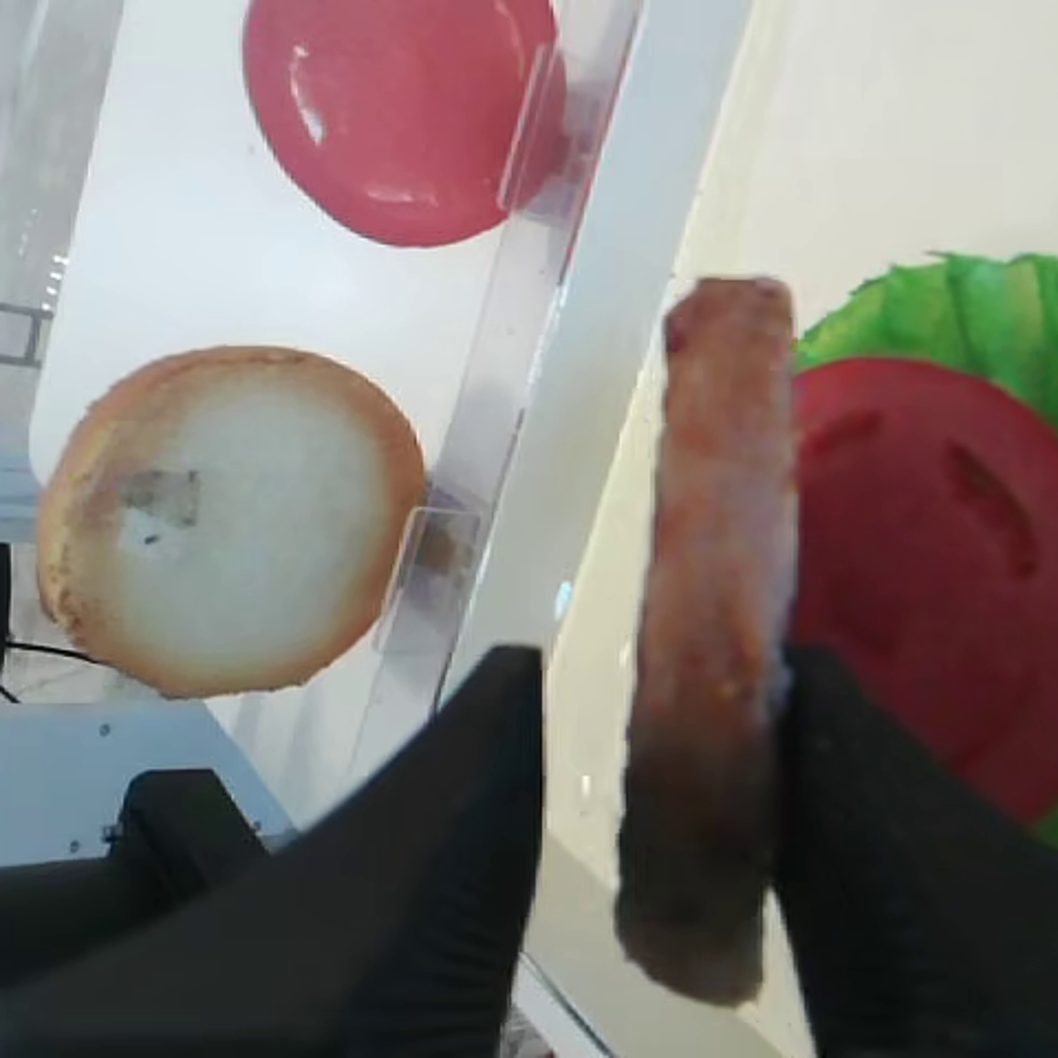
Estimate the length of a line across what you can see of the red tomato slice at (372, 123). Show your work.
True size ≈ 6.0 cm
Edges: (261, 123), (516, 123)
Apparent size = 516 - 261 = 255 px
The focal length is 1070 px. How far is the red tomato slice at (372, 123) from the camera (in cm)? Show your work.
Depth = focal length · true size / apparent size = 1070 · 6.0 / 255 = 25.2 cm
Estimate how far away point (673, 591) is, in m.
0.108
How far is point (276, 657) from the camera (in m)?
0.292
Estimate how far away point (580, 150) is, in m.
0.271
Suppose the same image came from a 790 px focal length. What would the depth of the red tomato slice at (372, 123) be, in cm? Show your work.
Depth = focal length · true size / apparent size = 790 · 6.0 / 255 = 18.6 cm
